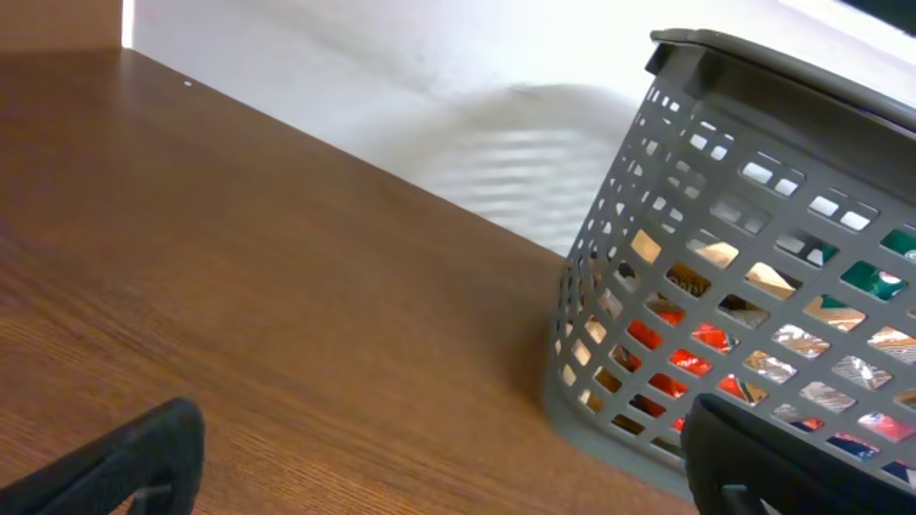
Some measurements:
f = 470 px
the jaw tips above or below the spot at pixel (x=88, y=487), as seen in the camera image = Above.
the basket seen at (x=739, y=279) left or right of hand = Right.
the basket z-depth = 24.7 centimetres.
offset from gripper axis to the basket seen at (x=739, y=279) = 15.1 centimetres to the right / 4.7 centimetres down.
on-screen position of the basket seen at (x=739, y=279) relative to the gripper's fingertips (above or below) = Above.
